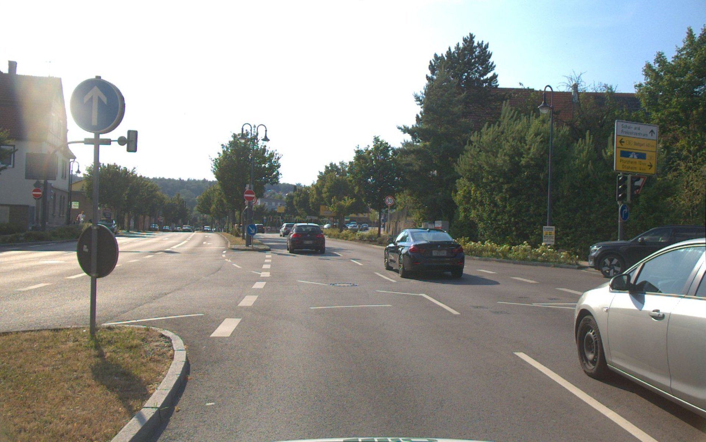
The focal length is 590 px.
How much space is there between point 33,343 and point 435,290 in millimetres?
8787

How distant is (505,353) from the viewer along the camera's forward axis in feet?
23.3

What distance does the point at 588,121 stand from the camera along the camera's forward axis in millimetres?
40615

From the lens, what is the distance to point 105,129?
6896mm

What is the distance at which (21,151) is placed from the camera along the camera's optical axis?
43.4 m

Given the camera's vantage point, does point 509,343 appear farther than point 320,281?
No

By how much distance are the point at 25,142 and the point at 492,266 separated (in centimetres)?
3698

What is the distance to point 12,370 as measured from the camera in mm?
5513

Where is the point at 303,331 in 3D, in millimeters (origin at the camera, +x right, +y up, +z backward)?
(-767, -1521, -8296)

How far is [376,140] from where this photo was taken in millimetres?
42140

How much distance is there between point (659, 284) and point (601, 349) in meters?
1.21

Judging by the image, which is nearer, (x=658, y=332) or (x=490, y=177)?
(x=658, y=332)

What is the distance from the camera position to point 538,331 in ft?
28.1

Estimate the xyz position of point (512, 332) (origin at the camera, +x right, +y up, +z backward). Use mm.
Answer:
(2183, -1554, -8445)

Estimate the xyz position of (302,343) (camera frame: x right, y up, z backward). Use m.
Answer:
(-0.72, -1.53, -7.59)

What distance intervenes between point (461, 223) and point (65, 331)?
92.1 feet

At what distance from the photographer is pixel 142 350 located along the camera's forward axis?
6.55 metres

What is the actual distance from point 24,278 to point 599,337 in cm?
1437

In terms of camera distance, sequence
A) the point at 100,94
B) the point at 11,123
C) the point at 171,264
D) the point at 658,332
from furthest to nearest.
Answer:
the point at 11,123
the point at 171,264
the point at 100,94
the point at 658,332

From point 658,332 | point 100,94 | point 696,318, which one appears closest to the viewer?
point 696,318

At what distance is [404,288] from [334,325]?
5.37m

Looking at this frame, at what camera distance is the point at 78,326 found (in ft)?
27.9

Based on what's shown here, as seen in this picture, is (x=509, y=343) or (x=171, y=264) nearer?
(x=509, y=343)
